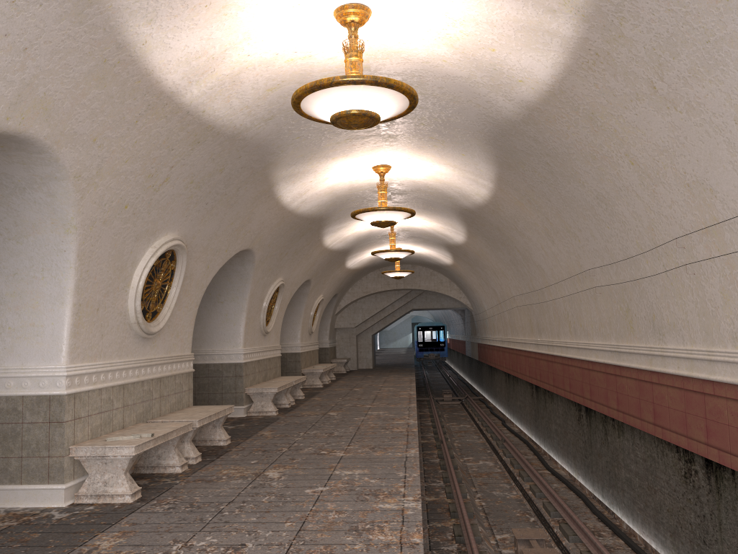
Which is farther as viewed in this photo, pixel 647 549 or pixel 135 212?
pixel 647 549

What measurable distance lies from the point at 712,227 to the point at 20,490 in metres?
6.17

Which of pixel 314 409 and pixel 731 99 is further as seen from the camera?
pixel 314 409

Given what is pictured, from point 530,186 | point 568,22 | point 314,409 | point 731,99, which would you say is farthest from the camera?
point 314,409

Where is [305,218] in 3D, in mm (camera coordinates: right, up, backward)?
(-1151, 1060, -11535)

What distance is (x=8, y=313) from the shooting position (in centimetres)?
578

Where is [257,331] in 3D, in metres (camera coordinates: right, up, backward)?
(-2.22, -1.09, -12.75)

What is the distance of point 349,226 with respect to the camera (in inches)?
560

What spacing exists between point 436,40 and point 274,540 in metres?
4.22

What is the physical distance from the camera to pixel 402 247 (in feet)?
63.3

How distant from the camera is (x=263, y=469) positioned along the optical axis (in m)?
6.95

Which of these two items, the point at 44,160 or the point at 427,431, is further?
the point at 427,431

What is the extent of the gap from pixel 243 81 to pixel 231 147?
1280 millimetres

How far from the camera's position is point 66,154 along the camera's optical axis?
16.0 feet

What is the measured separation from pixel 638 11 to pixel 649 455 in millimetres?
5008

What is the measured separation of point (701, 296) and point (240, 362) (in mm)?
8251

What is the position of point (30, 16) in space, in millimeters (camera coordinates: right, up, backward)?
(-1965, 1513, -3713)

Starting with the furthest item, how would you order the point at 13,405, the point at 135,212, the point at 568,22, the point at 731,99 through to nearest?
the point at 135,212 → the point at 13,405 → the point at 568,22 → the point at 731,99

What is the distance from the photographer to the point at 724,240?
4.74 meters

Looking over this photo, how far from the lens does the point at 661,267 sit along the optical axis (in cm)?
600

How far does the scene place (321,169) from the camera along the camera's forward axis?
9406mm

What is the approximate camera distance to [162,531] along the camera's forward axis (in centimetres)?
479

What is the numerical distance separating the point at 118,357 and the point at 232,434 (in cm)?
318
